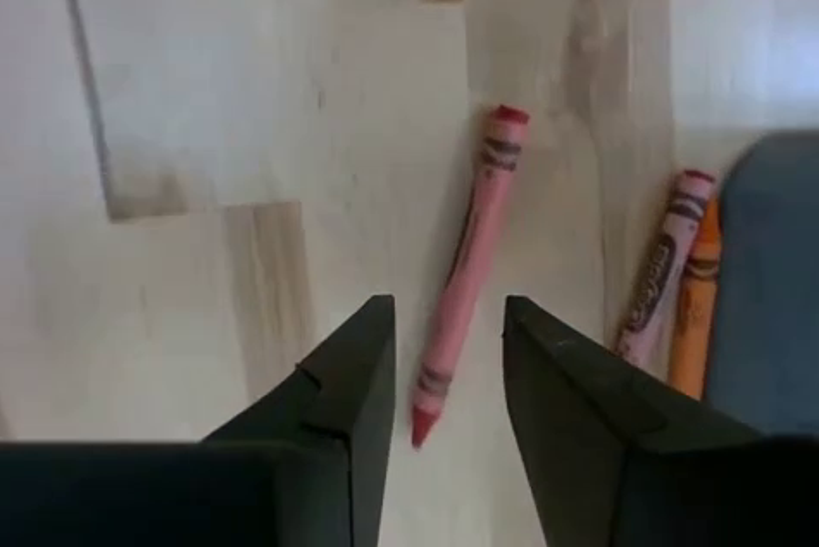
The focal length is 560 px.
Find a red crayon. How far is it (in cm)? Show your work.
Location: (500, 150)
Edges: (419, 446), (512, 109)
Apparent span = √((512 − 419)² + (446 − 109)²) = 350 px
Real span ≈ 9.3 cm
Depth = focal length × real span / apparent span = 560 × 9.3 / 350 = 14.9 cm
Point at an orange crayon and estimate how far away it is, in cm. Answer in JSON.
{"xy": [704, 263], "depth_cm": 15.6}
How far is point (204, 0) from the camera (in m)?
0.12
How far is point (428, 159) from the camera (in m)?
0.14
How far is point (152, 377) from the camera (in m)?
0.14
